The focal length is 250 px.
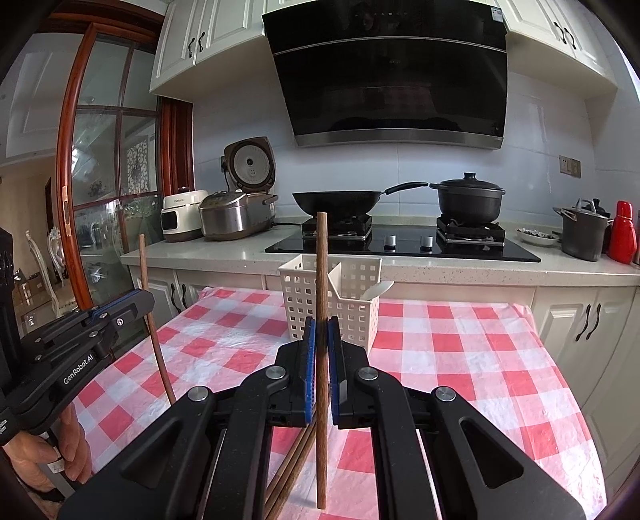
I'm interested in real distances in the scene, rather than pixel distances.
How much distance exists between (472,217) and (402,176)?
0.448 m

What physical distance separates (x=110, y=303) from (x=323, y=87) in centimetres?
96.8

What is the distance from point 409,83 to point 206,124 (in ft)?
3.679

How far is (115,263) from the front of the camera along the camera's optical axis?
0.984 metres

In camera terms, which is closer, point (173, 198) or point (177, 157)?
point (173, 198)

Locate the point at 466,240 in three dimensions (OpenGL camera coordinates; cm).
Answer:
(44.1, 7.4, -65.7)

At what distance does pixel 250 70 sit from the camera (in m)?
0.889

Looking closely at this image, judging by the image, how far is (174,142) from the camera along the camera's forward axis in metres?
1.179

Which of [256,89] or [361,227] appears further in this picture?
[256,89]

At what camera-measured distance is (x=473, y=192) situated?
0.598 meters

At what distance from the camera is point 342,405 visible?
0.066m

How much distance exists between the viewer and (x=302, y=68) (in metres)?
0.718

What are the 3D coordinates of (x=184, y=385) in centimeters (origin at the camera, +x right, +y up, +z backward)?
(-21.7, -19.0, -31.4)

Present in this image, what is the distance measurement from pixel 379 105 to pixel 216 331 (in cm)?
92.2

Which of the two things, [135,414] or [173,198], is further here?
[173,198]

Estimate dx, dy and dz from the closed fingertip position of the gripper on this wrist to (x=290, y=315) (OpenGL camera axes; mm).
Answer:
(-53, -46, -273)

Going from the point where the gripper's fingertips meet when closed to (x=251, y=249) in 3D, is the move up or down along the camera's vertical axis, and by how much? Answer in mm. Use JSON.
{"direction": "up", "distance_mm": 86}

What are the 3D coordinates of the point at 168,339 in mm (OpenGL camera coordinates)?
(-322, -157, -432)

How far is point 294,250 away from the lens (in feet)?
2.225

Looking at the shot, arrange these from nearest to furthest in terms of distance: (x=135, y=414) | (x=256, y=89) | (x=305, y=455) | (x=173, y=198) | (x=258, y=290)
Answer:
(x=305, y=455), (x=135, y=414), (x=258, y=290), (x=173, y=198), (x=256, y=89)

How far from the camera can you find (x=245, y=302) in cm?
59.9

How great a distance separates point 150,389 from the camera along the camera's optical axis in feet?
0.958

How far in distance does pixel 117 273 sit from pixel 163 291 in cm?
51.4

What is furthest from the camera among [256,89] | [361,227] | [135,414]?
[256,89]

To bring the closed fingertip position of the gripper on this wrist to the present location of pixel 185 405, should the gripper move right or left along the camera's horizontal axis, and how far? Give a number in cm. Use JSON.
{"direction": "left", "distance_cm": 4.2}

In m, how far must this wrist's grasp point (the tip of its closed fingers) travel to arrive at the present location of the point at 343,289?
0.307

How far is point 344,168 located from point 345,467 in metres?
1.082
